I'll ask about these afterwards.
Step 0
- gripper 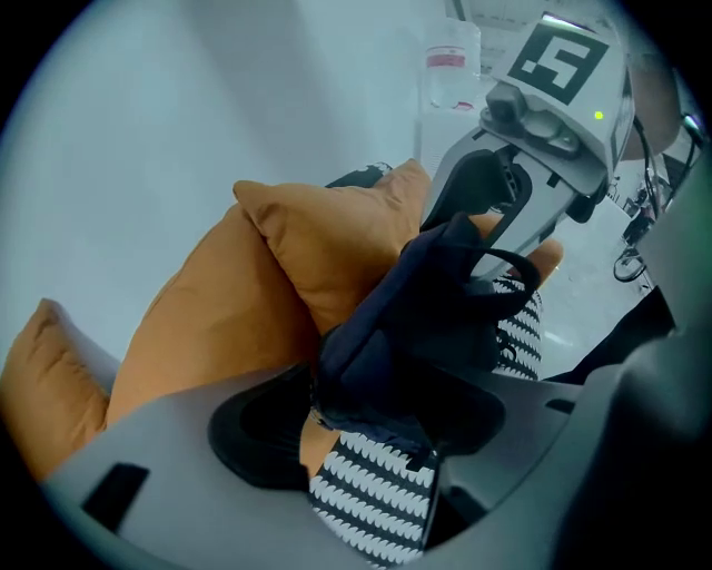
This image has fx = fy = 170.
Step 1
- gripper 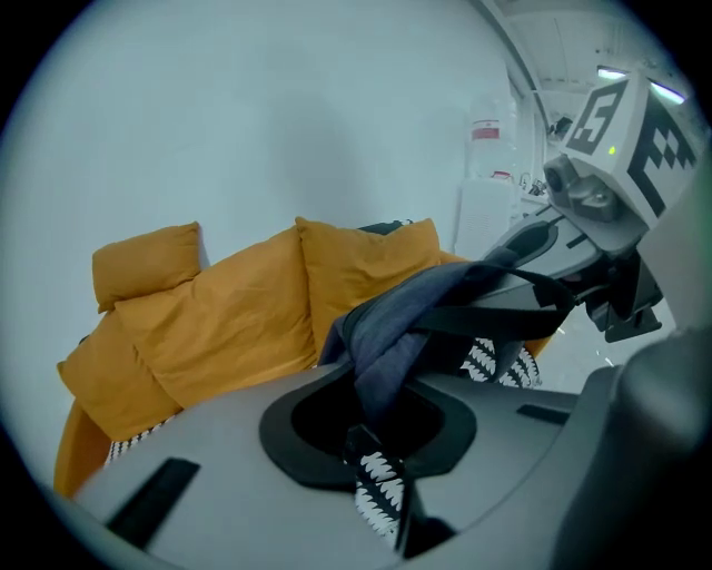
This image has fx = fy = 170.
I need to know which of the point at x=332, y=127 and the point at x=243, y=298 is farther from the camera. The point at x=332, y=127.
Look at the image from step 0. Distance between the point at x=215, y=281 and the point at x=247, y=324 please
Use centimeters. 4.4 cm.
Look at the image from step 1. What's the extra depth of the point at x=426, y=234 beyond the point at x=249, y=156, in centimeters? 19.8 cm.
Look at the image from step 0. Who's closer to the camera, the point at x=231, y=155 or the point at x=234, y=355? The point at x=234, y=355.
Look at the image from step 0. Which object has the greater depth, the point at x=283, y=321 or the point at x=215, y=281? The point at x=283, y=321.
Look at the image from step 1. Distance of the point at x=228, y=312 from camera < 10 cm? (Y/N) N.
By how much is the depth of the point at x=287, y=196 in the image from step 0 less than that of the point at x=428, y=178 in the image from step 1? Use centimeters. 55.1 cm.
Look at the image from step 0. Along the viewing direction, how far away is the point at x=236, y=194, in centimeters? 11.0 cm.
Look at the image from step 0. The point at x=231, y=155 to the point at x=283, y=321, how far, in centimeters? 24.8 cm.
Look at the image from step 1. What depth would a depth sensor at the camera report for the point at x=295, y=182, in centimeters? 42.9 cm.
